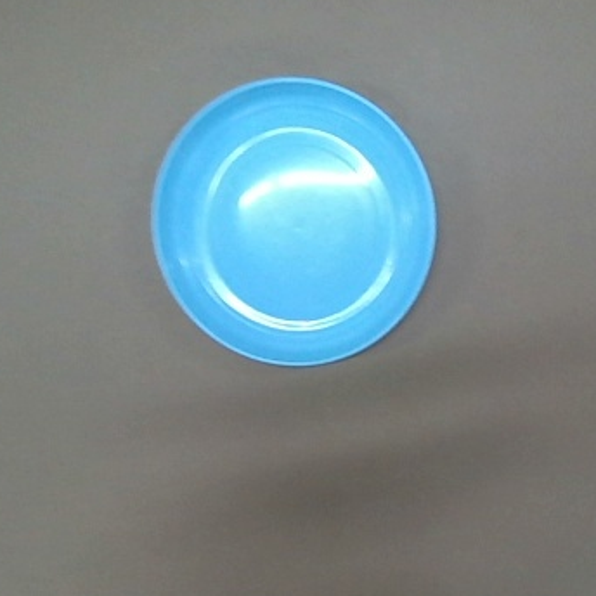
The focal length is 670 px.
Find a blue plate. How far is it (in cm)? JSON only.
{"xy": [295, 203], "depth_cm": 48.4}
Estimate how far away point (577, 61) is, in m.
0.47
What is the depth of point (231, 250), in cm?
48.8
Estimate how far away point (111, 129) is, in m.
0.48
